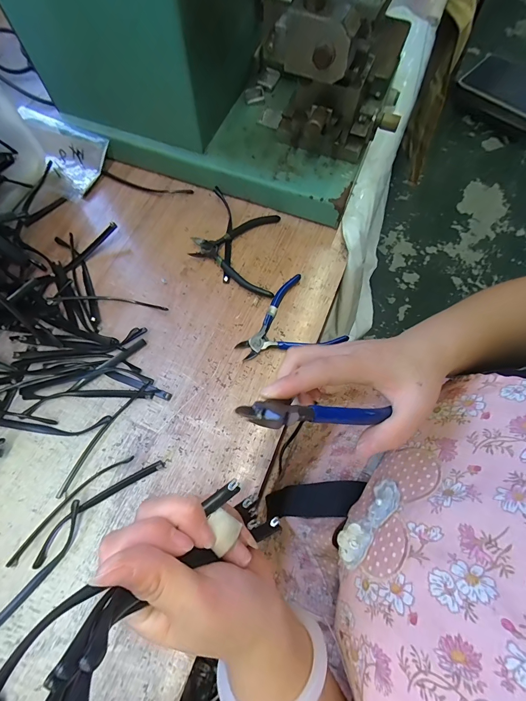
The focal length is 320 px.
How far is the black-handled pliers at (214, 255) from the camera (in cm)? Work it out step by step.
Edge pixels: (193, 239), (272, 297)
True size parallel to the image plane ≈ 12.6 cm
Size in pixels = √((272 − 193)² + (297 − 239)²) = 98 px
Distance from the camera = focal length × true size / size in pixels = 320 × 12.6 / 98 = 41.1 cm
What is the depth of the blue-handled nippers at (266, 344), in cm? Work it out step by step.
Edge pixels: (234, 348), (348, 336)
True size parallel to the image plane ≈ 13.4 cm
Size in pixels = √((348 − 234)² + (348 − 336)²) = 115 px
Distance from the camera = focal length × true size / size in pixels = 320 × 13.4 / 115 = 37.3 cm
